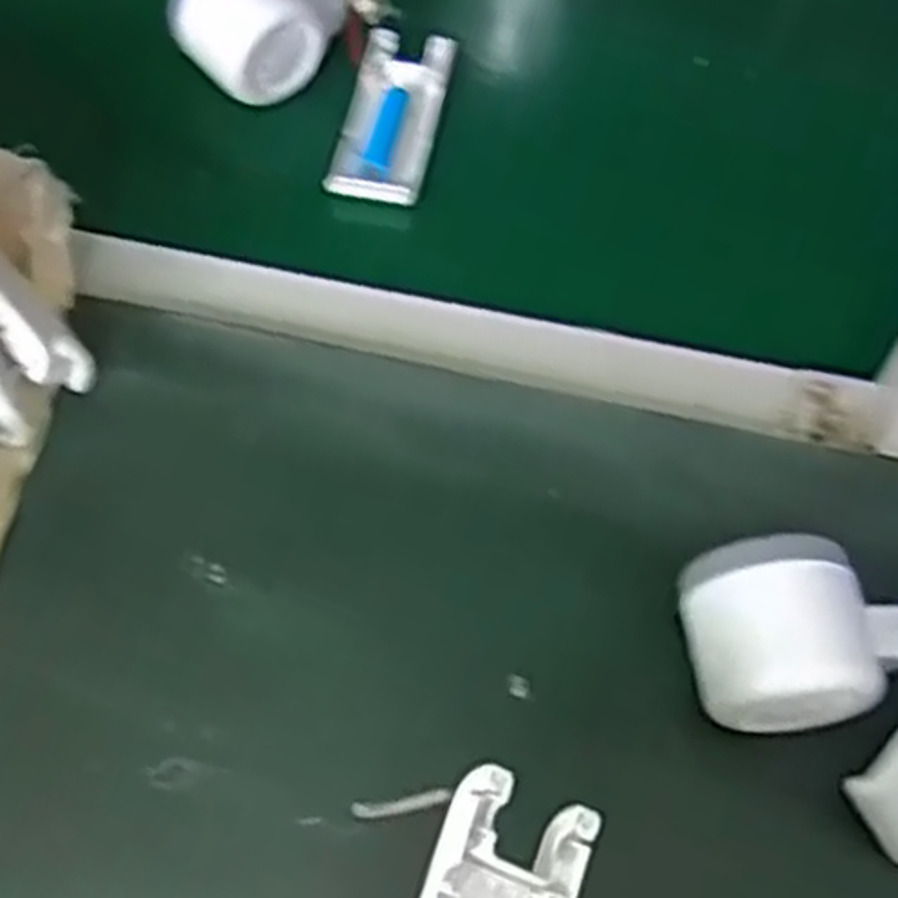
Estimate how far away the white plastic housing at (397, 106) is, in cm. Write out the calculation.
Endpoints: (434, 34), (384, 203)
Physical size ≈ 8.5 cm
Size in pixels = sqrt((434 - 384)^2 + (203 - 34)^2) = 176 px
Focal length ≈ 1230 px
Depth = focal length * physical size / size in pixels = 1230 * 8.5 / 176 = 59.4 cm
